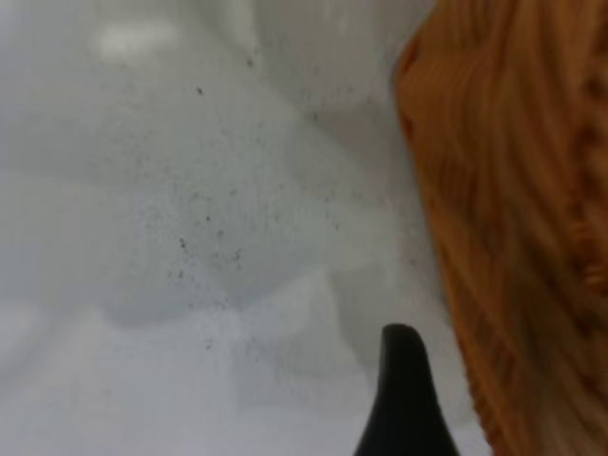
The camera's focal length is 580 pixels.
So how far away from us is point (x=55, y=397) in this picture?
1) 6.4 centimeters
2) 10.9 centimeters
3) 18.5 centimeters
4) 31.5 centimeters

3

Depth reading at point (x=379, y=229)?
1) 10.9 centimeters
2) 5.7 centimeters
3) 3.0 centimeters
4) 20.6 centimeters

4

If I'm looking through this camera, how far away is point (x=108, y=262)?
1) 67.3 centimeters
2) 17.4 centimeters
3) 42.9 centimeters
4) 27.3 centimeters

2

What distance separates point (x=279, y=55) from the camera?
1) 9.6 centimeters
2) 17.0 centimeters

2

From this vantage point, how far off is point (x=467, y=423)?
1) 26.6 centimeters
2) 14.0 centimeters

1

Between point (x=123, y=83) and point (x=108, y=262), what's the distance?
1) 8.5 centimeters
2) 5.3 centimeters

2

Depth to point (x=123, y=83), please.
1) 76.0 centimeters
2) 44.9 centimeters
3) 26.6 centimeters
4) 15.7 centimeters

4

